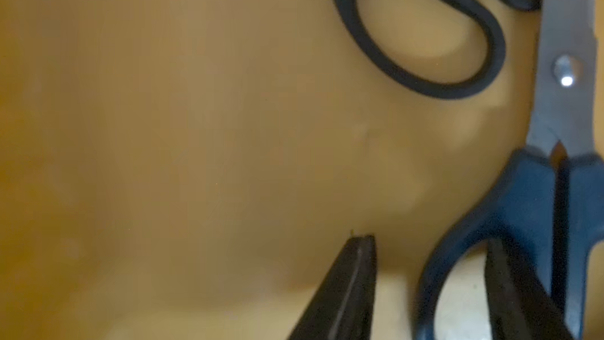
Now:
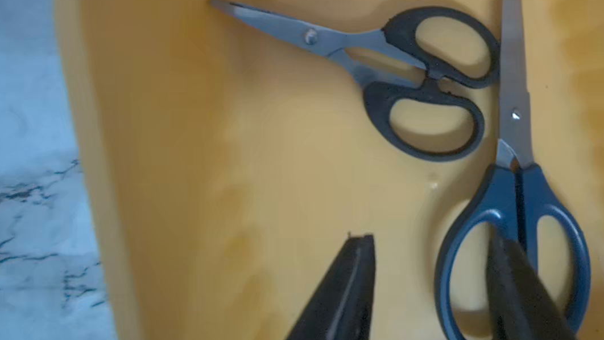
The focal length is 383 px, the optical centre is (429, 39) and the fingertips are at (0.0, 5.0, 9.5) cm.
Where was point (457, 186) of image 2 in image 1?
[448, 151]
